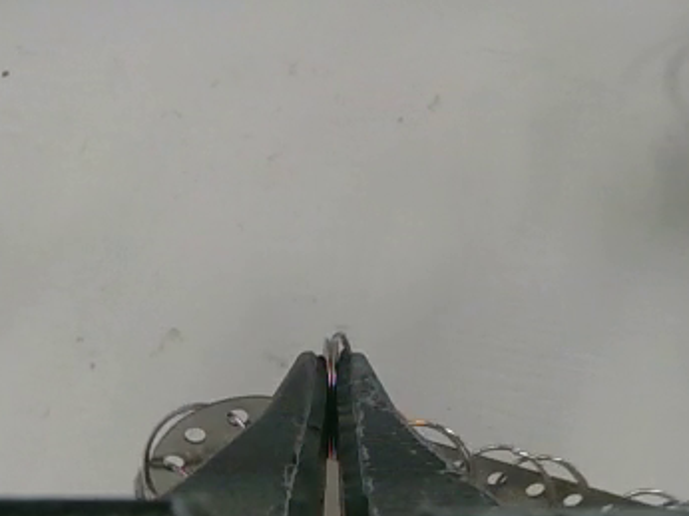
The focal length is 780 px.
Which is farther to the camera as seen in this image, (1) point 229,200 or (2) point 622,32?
(2) point 622,32

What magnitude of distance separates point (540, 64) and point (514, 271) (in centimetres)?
18.2

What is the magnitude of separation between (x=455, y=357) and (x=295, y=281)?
0.260 feet

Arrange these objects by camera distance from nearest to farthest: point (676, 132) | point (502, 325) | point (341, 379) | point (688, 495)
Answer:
point (341, 379), point (688, 495), point (502, 325), point (676, 132)

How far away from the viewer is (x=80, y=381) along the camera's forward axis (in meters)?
0.31

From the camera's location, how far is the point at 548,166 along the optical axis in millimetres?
397

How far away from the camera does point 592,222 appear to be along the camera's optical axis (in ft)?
1.19

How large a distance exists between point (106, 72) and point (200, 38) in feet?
0.22

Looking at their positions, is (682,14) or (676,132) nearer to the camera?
(676,132)

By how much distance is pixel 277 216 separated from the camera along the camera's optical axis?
0.38 metres

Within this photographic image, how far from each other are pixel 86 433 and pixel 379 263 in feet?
0.47

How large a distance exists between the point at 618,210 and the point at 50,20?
40.6 cm

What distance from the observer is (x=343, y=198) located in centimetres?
38.6

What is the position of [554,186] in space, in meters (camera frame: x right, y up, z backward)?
(0.103, 0.035, -0.385)

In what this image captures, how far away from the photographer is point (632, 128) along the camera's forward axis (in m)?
0.42

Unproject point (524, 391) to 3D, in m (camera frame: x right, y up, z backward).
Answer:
(0.068, -0.051, -0.295)

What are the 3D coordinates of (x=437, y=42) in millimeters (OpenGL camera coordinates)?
(58, 135, -495)

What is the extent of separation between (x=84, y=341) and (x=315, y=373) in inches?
8.63

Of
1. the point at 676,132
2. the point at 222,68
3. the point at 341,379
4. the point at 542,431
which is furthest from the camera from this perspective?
the point at 222,68

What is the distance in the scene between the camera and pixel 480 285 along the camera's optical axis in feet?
1.11

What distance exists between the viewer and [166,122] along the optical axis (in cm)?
44.5

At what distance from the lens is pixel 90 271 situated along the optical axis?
0.35m

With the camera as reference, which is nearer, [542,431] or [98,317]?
[542,431]
